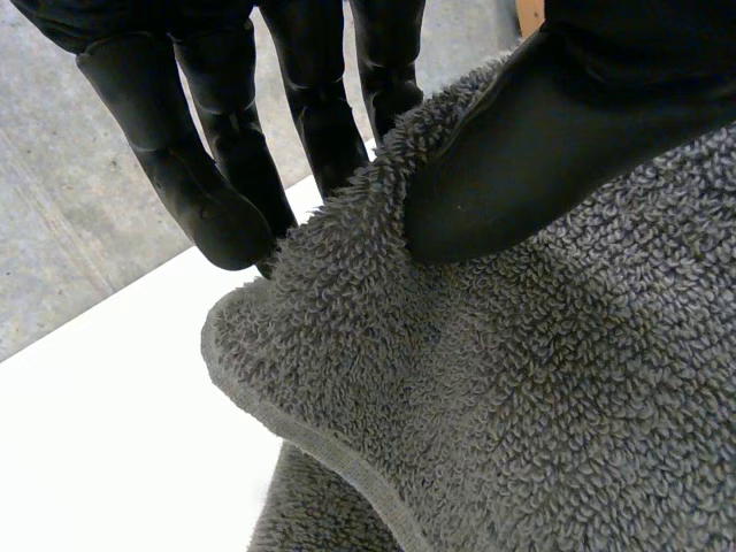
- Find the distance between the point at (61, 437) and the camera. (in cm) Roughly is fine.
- 31 cm
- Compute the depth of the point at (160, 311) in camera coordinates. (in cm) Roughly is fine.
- 47 cm
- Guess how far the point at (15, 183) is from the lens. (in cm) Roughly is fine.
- 54 cm
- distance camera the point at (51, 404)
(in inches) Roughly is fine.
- 14 in
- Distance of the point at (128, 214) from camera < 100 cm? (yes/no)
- yes
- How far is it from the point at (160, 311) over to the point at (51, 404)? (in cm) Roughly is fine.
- 13 cm
